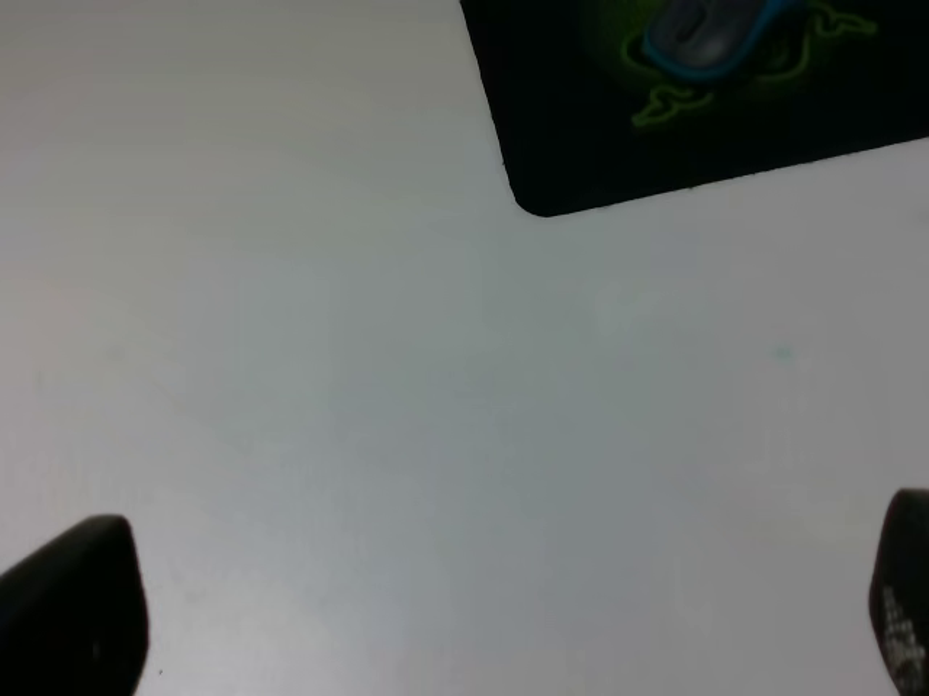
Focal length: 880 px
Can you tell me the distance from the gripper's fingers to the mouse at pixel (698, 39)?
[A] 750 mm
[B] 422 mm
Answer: B
